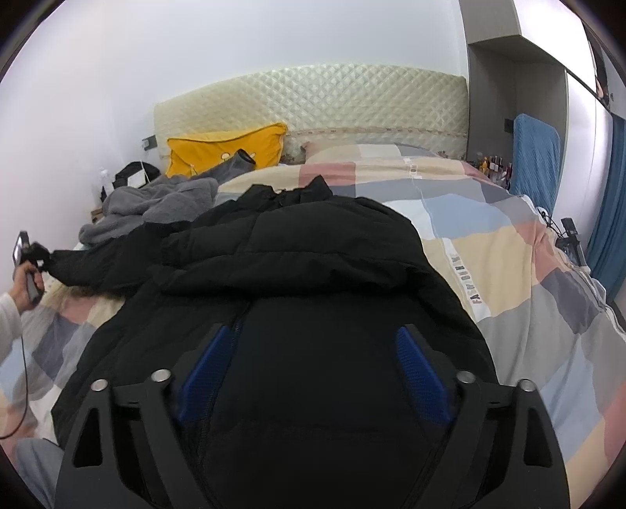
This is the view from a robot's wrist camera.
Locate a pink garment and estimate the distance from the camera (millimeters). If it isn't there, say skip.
skip
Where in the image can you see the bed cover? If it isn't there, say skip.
column 509, row 274
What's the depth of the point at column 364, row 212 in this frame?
343mm
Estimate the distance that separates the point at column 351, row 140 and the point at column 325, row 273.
948mm
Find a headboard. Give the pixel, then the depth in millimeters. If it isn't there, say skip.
column 313, row 102, 932mm
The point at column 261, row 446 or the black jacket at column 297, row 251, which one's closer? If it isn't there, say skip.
the point at column 261, row 446
